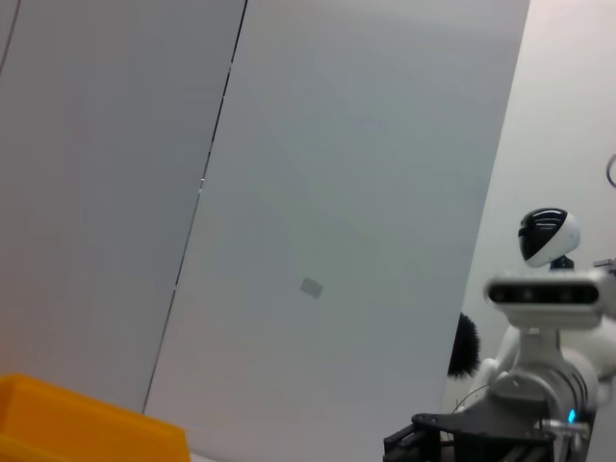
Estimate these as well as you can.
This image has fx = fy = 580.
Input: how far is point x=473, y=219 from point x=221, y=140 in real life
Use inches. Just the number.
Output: 14.7
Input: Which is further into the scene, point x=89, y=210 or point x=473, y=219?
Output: point x=473, y=219
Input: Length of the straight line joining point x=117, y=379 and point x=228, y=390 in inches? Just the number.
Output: 6.0
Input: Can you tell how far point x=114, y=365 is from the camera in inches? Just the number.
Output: 29.7
